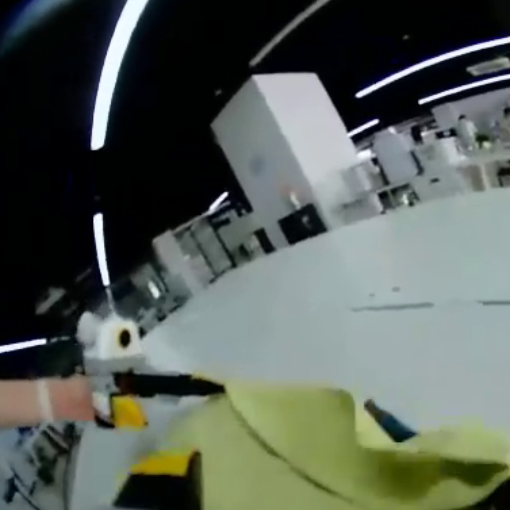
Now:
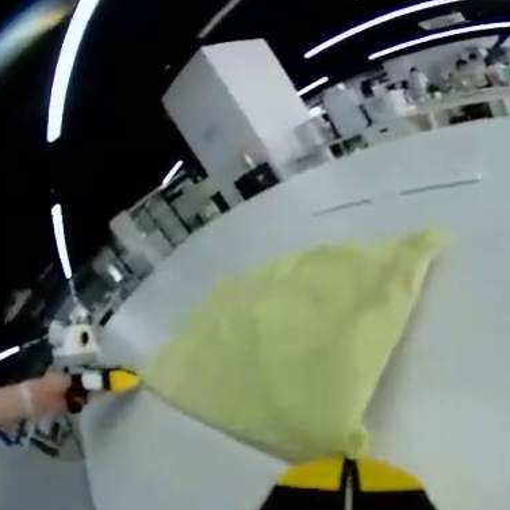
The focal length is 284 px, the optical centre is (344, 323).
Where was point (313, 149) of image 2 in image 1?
[360, 195]
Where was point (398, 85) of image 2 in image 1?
[447, 133]
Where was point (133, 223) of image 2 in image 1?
[176, 244]
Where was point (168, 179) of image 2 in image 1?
[214, 206]
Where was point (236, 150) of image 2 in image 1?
[281, 187]
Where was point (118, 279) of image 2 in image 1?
[156, 295]
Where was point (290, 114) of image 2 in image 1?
[339, 155]
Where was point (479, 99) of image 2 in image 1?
out of view
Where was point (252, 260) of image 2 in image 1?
[269, 362]
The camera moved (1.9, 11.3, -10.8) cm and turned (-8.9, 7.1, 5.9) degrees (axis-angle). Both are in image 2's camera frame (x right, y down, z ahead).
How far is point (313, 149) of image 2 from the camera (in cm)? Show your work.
Same point in image 1: (360, 195)
Lens distortion: too large to triangulate
Depth: about 236.0 cm
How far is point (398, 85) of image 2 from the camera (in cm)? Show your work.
Same point in image 1: (447, 133)
Lens distortion: too large to triangulate
Depth: about 426.2 cm
